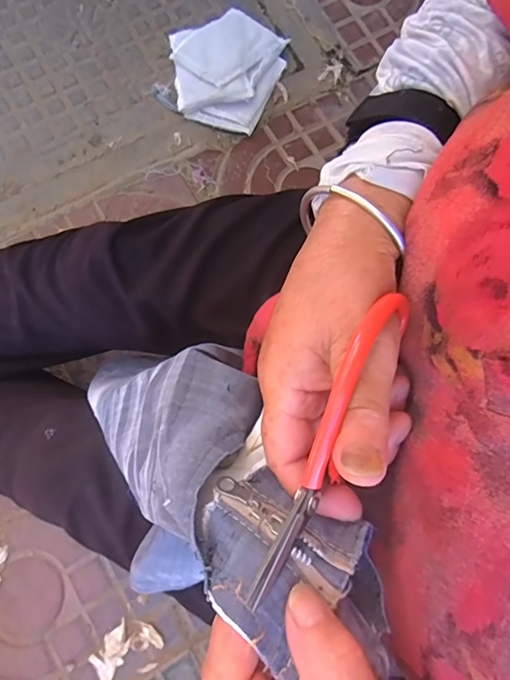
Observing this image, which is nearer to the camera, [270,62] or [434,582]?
[434,582]

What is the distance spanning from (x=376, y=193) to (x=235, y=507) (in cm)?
14.8

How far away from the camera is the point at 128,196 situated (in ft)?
2.13

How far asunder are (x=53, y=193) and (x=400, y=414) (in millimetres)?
642

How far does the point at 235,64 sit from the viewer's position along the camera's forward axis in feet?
2.17

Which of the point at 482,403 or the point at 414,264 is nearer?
the point at 482,403

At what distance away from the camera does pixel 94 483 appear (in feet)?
1.06

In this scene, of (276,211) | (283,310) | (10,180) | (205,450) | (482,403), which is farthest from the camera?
(10,180)

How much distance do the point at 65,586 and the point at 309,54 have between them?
86.0 centimetres

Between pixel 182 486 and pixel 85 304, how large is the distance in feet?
0.71

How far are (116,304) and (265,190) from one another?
15.69 inches

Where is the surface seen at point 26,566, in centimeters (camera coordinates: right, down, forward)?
(-29.0, 28.6, 55.9)

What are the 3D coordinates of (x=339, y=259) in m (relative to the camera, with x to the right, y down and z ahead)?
(0.034, -0.033, 0.184)

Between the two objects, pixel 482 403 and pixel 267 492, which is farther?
pixel 267 492

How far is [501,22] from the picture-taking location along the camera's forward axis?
0.21 m

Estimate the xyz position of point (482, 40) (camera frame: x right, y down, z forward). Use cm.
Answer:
(10.6, -14.1, 21.1)

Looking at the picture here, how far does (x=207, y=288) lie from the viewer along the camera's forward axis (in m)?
0.35

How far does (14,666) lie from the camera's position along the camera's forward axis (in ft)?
1.78

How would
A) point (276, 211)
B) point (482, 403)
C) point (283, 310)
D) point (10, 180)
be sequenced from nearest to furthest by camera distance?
point (482, 403)
point (283, 310)
point (276, 211)
point (10, 180)

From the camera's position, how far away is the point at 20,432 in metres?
0.36

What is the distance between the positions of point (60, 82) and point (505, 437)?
0.81 m

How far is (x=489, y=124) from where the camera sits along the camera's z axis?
18.0 cm

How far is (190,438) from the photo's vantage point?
0.716 feet
